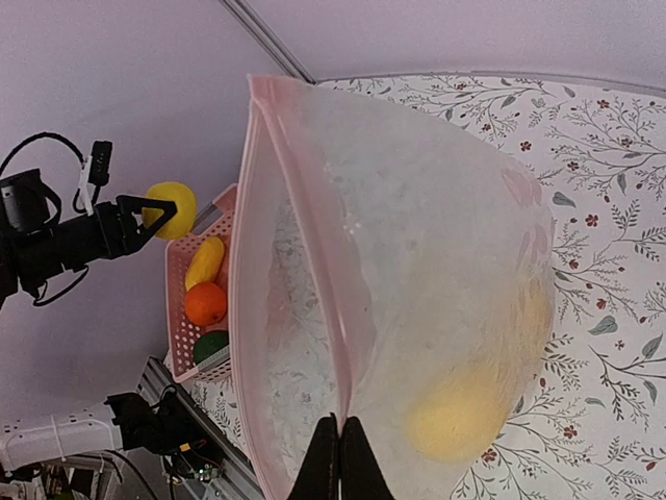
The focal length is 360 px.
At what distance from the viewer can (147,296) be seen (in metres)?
0.65

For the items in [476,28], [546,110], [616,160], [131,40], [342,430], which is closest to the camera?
[342,430]

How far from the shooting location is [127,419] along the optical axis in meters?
0.41

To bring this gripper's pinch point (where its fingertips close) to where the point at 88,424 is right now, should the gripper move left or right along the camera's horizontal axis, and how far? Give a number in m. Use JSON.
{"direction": "left", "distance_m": 0.339}

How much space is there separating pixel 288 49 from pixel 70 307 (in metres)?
0.70

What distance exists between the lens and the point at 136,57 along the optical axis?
1.685 ft

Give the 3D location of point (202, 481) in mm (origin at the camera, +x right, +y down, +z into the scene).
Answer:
(-219, 385, 471)

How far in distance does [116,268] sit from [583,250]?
0.74 metres

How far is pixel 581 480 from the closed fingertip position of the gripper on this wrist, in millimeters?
334

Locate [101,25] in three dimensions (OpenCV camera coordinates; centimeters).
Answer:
(-40.9, -39.1, 44.2)

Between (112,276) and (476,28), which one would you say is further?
(112,276)

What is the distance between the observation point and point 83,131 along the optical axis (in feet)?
1.59

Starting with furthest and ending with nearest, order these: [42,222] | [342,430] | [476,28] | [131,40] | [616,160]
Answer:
1. [131,40]
2. [476,28]
3. [616,160]
4. [42,222]
5. [342,430]

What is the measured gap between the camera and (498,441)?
30.4cm

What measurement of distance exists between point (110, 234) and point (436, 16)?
1.846ft

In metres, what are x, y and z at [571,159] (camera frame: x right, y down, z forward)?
(0.307, -0.114, 0.379)

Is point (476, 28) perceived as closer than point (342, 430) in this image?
No

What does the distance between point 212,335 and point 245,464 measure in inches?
8.04

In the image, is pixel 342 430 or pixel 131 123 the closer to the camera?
pixel 342 430

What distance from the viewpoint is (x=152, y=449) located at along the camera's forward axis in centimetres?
43.0

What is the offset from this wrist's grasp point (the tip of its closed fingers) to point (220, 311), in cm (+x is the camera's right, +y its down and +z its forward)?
(-19.1, 5.3, 46.8)

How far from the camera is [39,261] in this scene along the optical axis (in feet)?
0.97

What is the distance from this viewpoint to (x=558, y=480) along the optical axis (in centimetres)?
25.2

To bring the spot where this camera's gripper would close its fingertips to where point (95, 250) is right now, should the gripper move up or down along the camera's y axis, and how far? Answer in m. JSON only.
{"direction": "up", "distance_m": 0.050}

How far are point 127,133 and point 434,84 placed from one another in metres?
0.56

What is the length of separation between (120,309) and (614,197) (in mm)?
828

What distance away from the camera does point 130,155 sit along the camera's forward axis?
1.847ft
